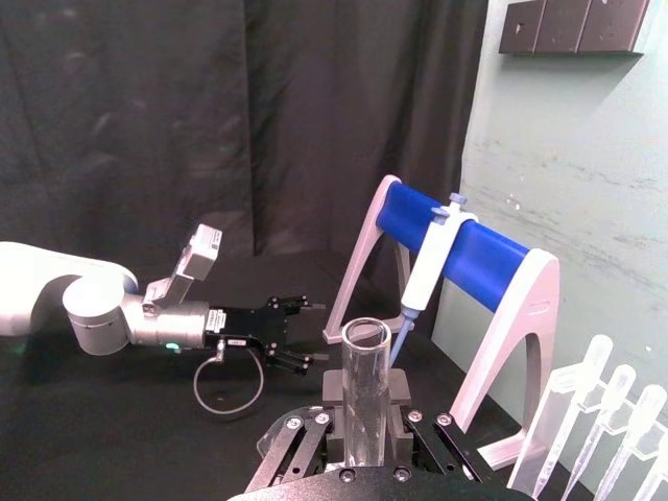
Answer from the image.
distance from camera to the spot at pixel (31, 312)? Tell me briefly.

Approximately 43.6 cm.

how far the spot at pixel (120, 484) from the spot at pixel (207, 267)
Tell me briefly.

Approximately 24.6 cm.

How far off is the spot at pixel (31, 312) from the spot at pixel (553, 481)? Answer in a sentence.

I'd say 61.1 cm.

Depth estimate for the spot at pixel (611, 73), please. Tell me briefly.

About 65.4 cm.

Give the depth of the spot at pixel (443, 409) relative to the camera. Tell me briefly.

56.4 cm from the camera.

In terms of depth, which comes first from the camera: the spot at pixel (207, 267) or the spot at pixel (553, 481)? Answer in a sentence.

The spot at pixel (207, 267) sits closer.

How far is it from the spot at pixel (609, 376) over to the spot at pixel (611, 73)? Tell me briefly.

51.2 cm

